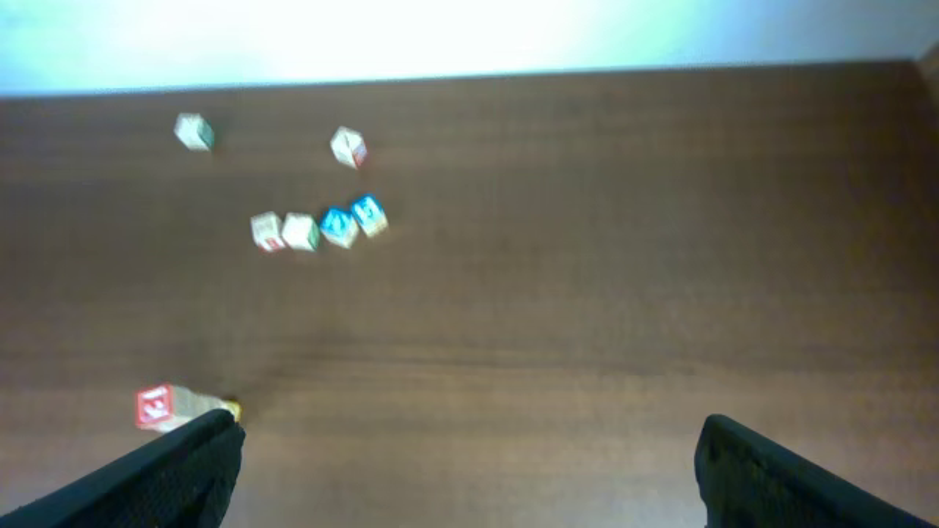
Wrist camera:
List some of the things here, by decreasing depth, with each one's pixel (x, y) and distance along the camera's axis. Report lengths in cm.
white cube: [192, 131], 62.9 cm
white cube: [349, 148], 60.8 cm
blue white cube: [368, 213], 56.7 cm
white cube: [266, 226], 56.6 cm
white cube: [298, 230], 56.3 cm
blue white cube: [339, 226], 56.3 cm
white red toy block: [165, 408], 39.6 cm

